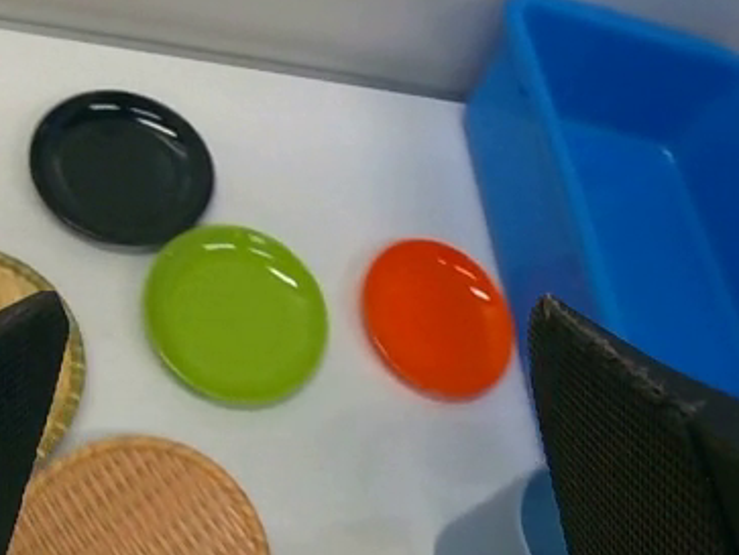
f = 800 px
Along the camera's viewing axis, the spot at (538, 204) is 714 mm out.
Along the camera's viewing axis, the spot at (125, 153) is 645 mm out.
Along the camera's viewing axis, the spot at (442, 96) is 873 mm out.
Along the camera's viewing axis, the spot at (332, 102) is 789 mm out.
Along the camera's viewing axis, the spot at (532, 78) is 719 mm out.
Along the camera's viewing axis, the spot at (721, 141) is 946 mm out.
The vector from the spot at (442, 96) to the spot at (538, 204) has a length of 219 mm.
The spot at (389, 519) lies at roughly 617 mm from the camera.
